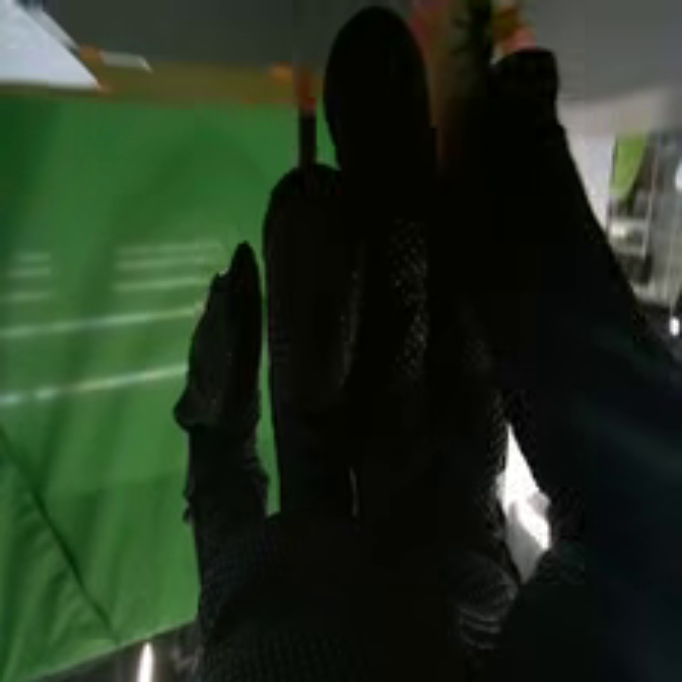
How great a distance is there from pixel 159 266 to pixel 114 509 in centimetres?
51.2

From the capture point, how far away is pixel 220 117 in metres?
1.133

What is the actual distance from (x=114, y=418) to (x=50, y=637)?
1.527ft

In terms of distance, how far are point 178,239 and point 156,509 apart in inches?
22.29

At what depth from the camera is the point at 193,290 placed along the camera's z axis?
1185mm

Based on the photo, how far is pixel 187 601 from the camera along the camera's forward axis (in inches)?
52.86

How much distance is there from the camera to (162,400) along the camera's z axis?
47.28 inches

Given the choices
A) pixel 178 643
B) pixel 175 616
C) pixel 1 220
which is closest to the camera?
pixel 1 220

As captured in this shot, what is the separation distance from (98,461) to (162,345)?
29.8 centimetres

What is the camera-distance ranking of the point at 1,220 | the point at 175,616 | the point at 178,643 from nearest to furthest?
1. the point at 1,220
2. the point at 175,616
3. the point at 178,643

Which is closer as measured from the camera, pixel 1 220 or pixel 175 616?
pixel 1 220

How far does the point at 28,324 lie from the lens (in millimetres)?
1002

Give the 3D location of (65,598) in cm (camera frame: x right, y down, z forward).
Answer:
(-94.0, 49.3, 115.0)

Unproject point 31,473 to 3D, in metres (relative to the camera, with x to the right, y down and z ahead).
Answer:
(-0.968, 0.235, 1.058)

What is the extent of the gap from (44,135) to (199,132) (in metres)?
0.405

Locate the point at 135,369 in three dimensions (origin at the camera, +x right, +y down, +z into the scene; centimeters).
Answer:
(-70.1, 5.9, 114.7)

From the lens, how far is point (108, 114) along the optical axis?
1.004 meters

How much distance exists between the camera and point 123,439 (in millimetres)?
1166

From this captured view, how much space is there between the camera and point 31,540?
42.70 inches

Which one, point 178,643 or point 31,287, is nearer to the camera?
point 31,287

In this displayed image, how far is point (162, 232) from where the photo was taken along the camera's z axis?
1.117 m

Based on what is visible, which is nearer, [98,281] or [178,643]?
[98,281]

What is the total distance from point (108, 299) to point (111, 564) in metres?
0.544
